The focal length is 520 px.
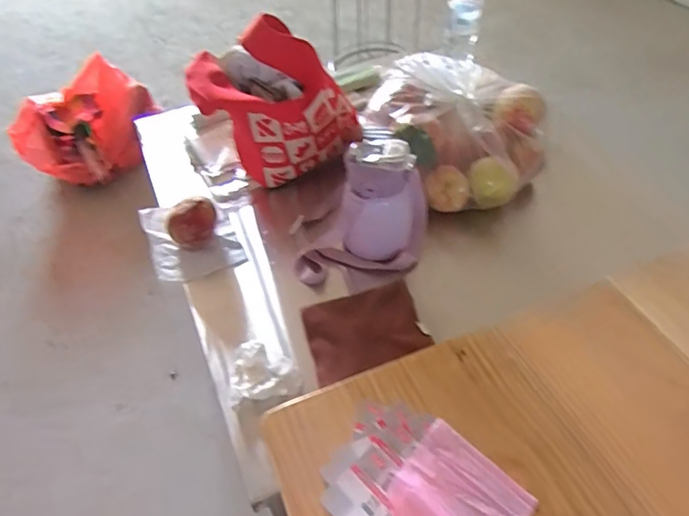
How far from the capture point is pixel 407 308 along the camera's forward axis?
70.3cm

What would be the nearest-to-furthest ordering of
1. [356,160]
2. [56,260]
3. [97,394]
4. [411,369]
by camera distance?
[411,369], [356,160], [97,394], [56,260]

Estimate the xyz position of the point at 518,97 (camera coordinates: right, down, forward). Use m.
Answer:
(0.266, -0.246, 0.782)

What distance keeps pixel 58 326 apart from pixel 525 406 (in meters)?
1.253

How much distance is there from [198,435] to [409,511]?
0.724 meters

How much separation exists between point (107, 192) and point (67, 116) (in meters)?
0.349

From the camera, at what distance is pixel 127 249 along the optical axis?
1559mm

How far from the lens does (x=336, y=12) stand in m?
1.819

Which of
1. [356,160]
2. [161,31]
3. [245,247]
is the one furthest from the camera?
[161,31]

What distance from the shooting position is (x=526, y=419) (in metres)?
0.575

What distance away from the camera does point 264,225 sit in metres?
0.841

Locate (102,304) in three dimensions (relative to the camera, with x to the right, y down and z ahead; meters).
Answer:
(-0.661, 0.126, 1.414)

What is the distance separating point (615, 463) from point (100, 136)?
177.1 cm

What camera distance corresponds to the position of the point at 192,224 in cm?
77.0

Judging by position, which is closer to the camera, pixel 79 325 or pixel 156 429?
pixel 156 429

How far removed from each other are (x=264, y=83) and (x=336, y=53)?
3.961 feet

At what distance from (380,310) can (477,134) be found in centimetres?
29.8

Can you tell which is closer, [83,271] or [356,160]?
[356,160]

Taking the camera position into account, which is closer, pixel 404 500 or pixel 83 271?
pixel 404 500

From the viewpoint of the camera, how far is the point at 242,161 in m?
0.890

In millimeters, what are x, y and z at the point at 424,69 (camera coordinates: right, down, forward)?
(130, -309, 828)

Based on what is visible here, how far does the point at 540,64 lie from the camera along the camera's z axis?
1.766 m

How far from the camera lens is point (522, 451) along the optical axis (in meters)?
0.554
